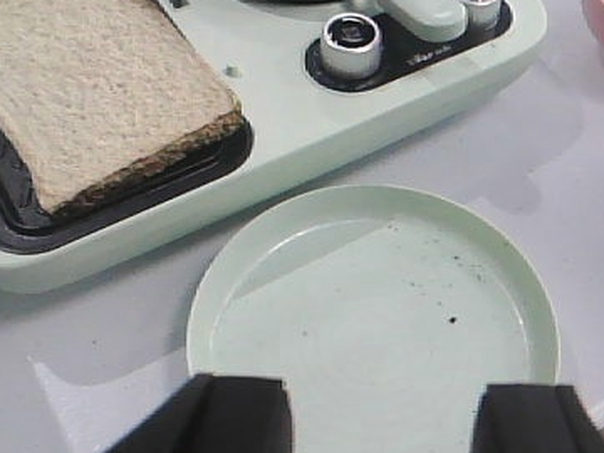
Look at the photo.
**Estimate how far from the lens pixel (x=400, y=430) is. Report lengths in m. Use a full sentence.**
Relative to the camera, pixel (x=400, y=430) sits at a depth of 0.394 m.

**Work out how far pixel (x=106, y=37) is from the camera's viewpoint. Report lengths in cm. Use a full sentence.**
The distance between the lens and pixel (x=106, y=37) is 42.3 cm.

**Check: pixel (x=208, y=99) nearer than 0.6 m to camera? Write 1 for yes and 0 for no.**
1

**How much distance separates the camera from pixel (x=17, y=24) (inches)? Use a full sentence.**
From where the picture was taken, pixel (x=17, y=24) is about 16.5 in away.

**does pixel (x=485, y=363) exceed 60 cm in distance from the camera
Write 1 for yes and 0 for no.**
0

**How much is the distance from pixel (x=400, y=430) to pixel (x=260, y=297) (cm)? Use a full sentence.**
Pixel (x=400, y=430) and pixel (x=260, y=297) are 10.2 cm apart.

